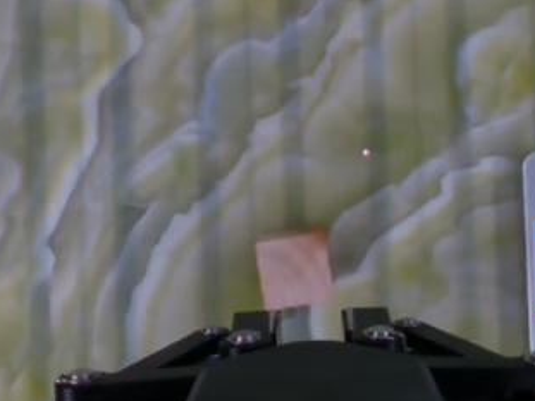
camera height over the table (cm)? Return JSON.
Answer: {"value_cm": 36.7}
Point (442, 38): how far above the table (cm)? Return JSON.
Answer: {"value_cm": 0.0}
